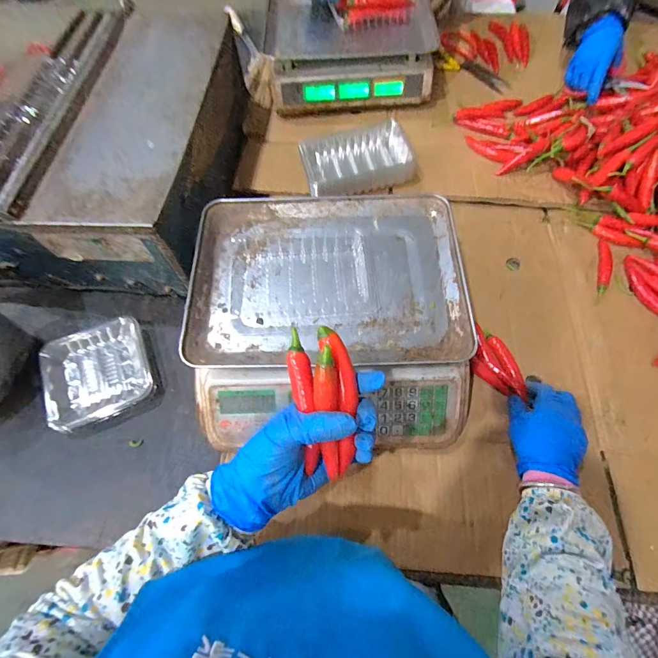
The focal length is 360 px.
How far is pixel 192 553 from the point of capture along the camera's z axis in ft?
0.919

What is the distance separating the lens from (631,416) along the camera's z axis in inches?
18.38

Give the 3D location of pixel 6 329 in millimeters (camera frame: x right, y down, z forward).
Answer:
(-441, 0, 486)

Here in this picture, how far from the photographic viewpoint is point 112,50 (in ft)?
1.898

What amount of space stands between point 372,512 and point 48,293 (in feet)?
1.952

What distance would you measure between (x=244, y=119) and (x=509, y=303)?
62.0 centimetres

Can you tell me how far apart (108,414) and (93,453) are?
0.169 ft

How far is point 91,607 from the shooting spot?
266 mm

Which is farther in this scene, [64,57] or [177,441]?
[64,57]

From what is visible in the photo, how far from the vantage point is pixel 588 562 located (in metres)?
0.320

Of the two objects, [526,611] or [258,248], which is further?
[258,248]

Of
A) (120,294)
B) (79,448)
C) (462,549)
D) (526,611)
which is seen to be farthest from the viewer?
(120,294)

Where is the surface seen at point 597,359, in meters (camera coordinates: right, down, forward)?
(0.379, 0.044, 0.501)

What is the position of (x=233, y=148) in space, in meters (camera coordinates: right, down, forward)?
(-0.181, -0.341, 0.672)

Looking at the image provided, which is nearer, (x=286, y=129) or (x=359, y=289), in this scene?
(x=359, y=289)

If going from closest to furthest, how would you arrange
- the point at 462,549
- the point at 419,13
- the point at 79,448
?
the point at 462,549 < the point at 79,448 < the point at 419,13

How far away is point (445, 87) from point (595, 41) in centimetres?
26.8

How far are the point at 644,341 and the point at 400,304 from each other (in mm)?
380

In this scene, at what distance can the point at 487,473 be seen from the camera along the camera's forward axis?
44.9 cm

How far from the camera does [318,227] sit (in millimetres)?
476

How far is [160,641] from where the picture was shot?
0.643 ft

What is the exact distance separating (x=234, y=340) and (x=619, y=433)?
50.4 cm

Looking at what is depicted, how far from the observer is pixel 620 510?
1.405 ft
